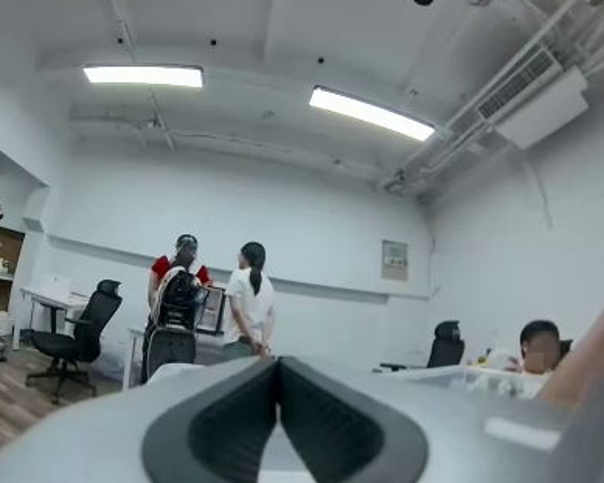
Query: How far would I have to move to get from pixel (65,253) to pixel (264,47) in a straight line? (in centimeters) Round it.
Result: Best guess: 332 cm.
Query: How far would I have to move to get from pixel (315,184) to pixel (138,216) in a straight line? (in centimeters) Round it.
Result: Best guess: 230 cm.
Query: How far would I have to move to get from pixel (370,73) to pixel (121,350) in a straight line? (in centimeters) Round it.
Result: Best guess: 390 cm.
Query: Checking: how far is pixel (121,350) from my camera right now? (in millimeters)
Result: Roughly 2003 mm.
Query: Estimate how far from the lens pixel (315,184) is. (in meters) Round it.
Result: The depth is 3.06 m.
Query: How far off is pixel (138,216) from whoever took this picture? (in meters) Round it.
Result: The depth is 2.42 m.
